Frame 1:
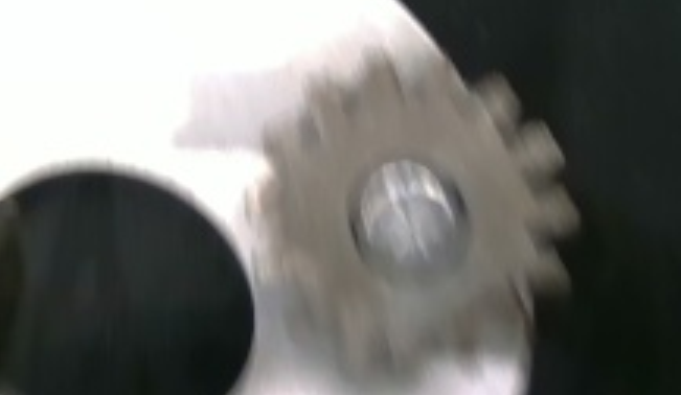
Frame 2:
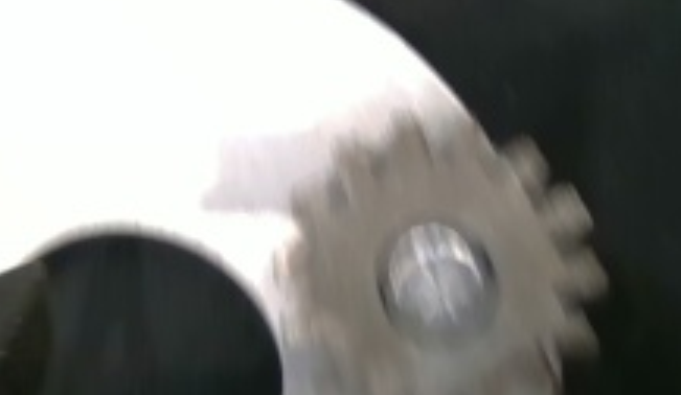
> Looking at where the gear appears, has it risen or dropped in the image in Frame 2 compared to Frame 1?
dropped
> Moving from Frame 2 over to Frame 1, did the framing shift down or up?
down
